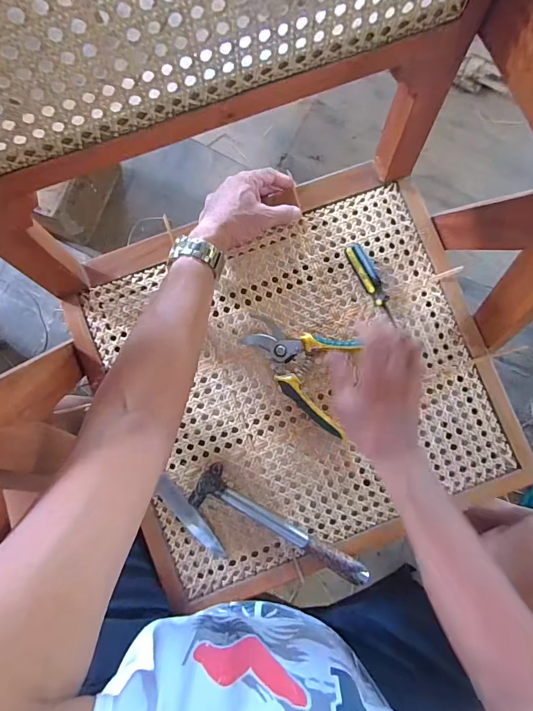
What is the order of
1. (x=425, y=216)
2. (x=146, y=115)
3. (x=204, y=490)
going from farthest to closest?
1. (x=425, y=216)
2. (x=204, y=490)
3. (x=146, y=115)

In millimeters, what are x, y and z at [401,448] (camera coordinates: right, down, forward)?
(140, 96, 404)

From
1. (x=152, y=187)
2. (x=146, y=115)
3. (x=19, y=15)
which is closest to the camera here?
(x=19, y=15)

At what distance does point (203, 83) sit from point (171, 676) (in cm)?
42.1

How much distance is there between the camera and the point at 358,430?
1.384 ft

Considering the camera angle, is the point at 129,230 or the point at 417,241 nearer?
the point at 417,241

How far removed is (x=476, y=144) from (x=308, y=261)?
760 millimetres

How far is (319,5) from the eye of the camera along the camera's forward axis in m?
0.282

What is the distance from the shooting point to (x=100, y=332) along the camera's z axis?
20.12 inches

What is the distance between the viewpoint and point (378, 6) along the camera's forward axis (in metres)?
0.299

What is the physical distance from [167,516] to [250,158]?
0.912 meters

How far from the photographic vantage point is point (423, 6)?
0.313 metres

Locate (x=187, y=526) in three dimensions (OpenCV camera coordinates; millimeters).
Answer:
(-101, 218, 499)

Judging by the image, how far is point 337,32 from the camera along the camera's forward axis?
0.306 metres

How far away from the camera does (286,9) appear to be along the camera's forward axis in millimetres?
276

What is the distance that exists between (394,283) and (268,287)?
169mm

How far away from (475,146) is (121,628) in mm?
1196

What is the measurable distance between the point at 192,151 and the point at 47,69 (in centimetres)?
82.4

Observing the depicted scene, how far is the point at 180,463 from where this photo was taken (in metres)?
0.502

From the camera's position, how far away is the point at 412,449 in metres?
0.407

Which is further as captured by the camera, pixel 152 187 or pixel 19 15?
pixel 152 187

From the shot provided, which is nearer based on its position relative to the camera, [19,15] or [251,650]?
[19,15]

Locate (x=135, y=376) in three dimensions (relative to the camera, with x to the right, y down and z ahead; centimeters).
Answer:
(-12.0, 1.9, 35.8)
